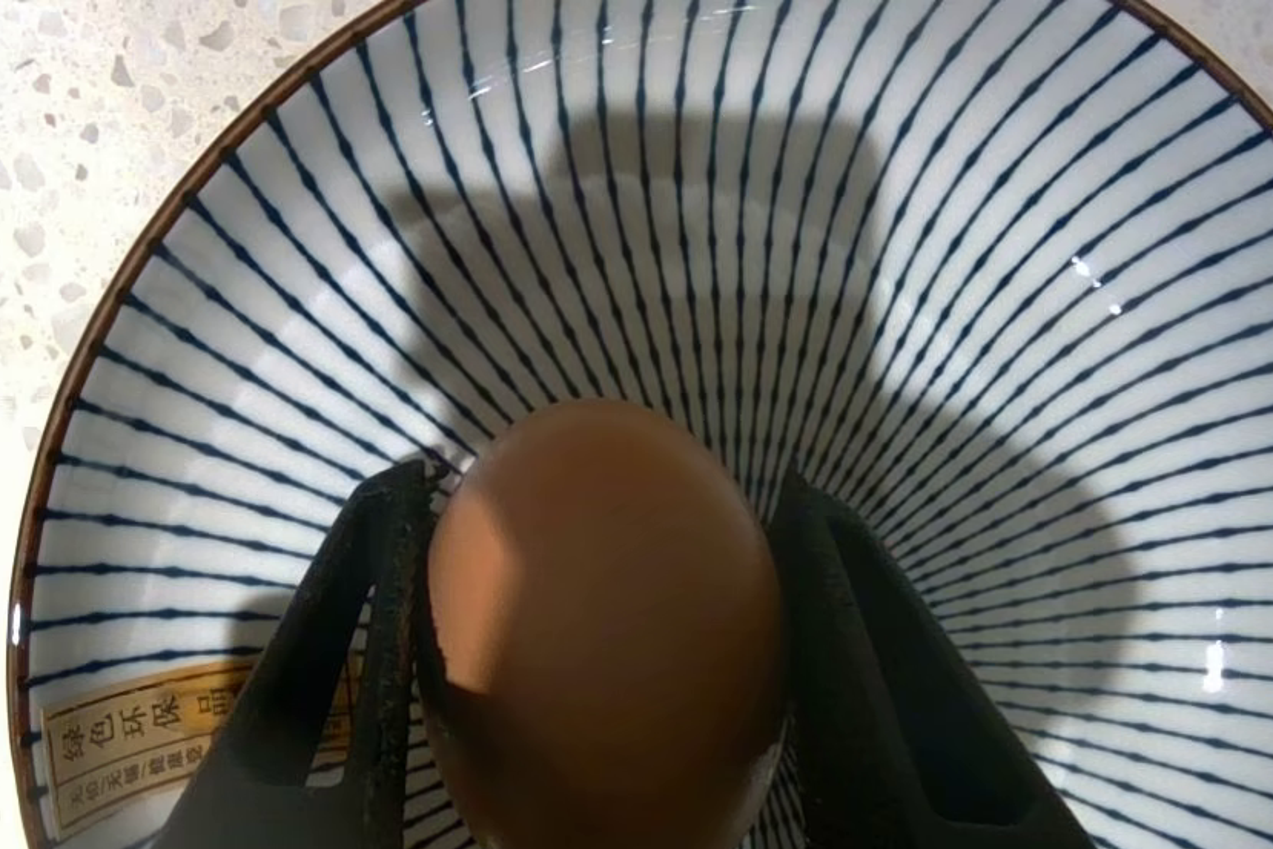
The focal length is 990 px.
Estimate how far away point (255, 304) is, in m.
0.126
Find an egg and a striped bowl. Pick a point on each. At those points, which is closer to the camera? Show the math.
Egg: pixel (604, 653), depth ≈ 10.2 cm
Striped bowl: pixel (1058, 309), depth ≈ 14.5 cm
Depths: 10.2 < 14.5
Answer: egg
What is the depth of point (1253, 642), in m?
0.145
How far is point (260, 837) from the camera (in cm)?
7.9
